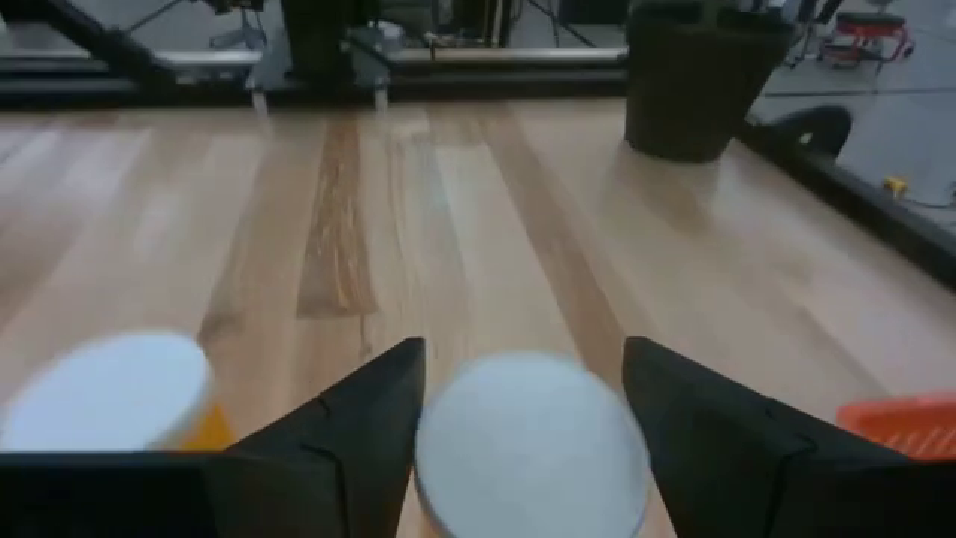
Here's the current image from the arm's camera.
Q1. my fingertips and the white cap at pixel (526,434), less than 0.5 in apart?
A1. no

